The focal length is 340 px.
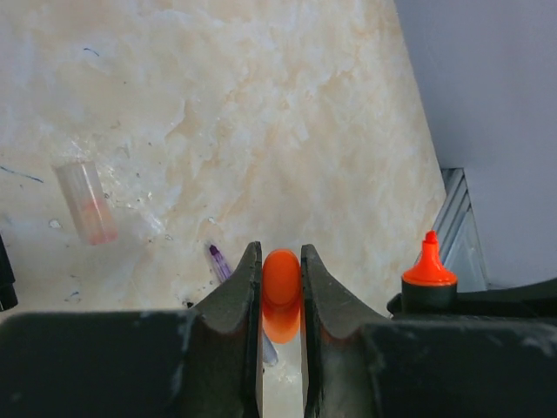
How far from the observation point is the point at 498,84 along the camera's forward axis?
410mm

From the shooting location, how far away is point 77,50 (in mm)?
157

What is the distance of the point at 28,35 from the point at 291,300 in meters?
0.16

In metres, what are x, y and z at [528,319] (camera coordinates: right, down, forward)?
(0.130, 0.058, 0.177)

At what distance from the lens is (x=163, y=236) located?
0.19 meters

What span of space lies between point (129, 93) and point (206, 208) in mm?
77

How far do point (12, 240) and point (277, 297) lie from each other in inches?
4.61

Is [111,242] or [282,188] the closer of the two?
[111,242]

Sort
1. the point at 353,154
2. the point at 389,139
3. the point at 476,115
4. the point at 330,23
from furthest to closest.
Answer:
the point at 476,115 > the point at 389,139 > the point at 353,154 > the point at 330,23

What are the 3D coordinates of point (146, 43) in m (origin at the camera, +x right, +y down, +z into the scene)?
(-0.073, -0.088, 0.179)

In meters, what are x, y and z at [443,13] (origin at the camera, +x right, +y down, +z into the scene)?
(0.186, -0.227, 0.390)

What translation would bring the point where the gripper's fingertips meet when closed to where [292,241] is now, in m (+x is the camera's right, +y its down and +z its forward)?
(0.007, 0.006, 0.119)

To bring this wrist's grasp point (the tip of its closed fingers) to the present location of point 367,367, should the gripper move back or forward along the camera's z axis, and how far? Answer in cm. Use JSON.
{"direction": "back", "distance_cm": 11.2}

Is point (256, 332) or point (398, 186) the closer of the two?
point (256, 332)

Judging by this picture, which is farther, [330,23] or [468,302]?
[330,23]

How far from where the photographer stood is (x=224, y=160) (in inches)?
8.59

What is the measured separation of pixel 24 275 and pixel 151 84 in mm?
111

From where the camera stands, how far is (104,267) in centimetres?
17.1

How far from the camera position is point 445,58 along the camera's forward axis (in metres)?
0.42

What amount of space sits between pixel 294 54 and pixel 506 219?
0.47 metres

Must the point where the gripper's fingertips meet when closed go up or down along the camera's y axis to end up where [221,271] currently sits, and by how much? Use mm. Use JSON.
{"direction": "down", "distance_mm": 20}

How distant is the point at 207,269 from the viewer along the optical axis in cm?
21.4

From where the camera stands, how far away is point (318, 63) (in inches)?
10.92

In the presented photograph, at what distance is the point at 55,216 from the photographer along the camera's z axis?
15.5 cm

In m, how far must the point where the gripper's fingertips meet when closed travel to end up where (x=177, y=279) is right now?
0.08

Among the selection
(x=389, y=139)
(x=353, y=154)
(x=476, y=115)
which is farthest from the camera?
(x=476, y=115)

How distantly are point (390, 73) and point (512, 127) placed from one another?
20.2cm
